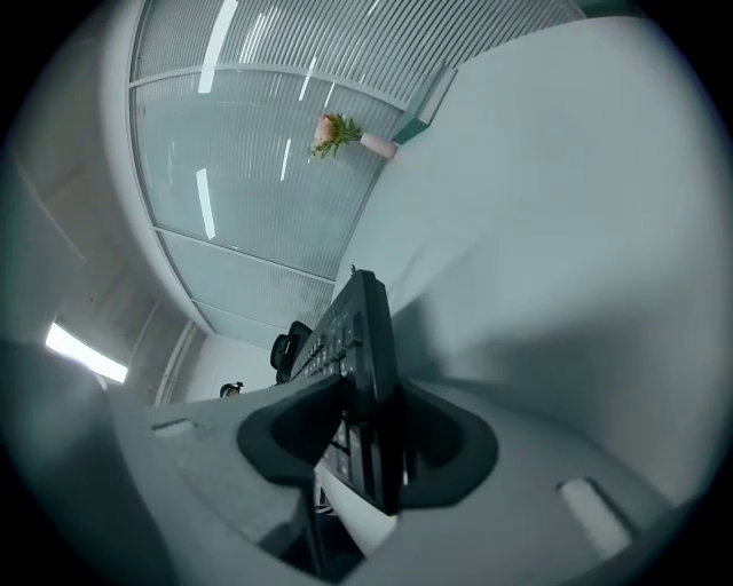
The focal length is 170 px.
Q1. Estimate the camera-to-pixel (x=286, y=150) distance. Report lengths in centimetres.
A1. 62.1

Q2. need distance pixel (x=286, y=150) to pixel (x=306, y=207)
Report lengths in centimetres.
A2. 30.3

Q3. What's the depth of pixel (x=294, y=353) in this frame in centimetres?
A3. 133.9

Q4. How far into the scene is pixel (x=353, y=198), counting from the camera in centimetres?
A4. 80.0

